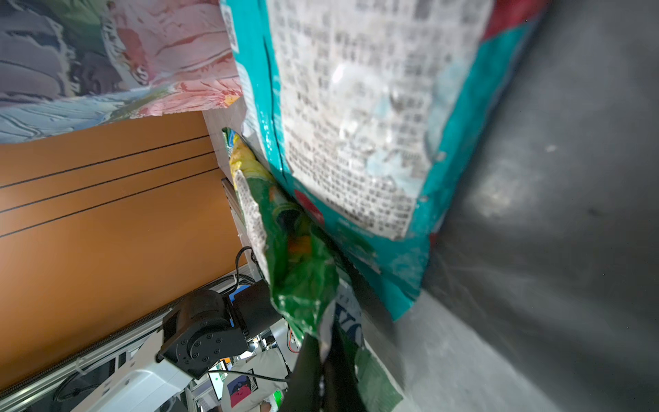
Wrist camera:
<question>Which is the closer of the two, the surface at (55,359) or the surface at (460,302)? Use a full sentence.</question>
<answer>In the depth comparison of the surface at (55,359) and the surface at (460,302), the closer one is the surface at (460,302).</answer>
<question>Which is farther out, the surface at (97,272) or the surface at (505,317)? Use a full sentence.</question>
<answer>Of the two, the surface at (97,272) and the surface at (505,317), the farther is the surface at (97,272).</answer>
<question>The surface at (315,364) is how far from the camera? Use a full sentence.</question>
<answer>The surface at (315,364) has a depth from the camera of 2.8 in.</answer>
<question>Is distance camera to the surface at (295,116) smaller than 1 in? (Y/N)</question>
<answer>N</answer>
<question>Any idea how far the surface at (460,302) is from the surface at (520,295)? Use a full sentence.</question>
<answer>The distance of the surface at (460,302) from the surface at (520,295) is about 0.8 in.</answer>
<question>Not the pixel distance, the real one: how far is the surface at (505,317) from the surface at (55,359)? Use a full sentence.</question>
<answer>The estimated distance from the surface at (55,359) to the surface at (505,317) is 33.4 in.</answer>
